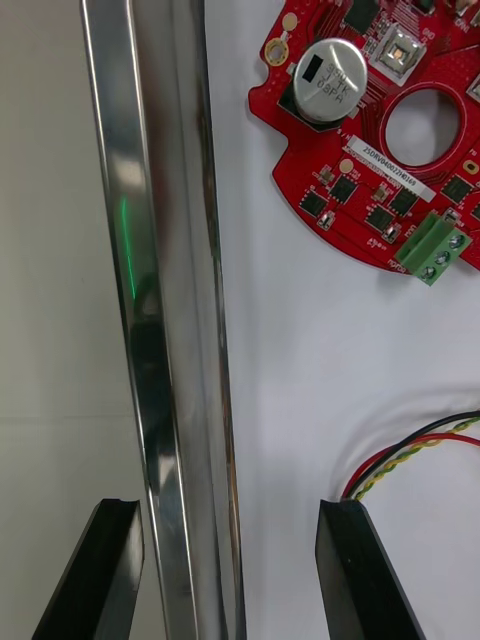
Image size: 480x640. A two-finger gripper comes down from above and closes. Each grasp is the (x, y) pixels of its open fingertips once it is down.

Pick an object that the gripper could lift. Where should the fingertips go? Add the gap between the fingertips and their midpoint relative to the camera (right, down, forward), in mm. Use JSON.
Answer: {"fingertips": [[259, 40], [387, 133]], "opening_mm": 39, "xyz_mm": [23, -57, 96]}

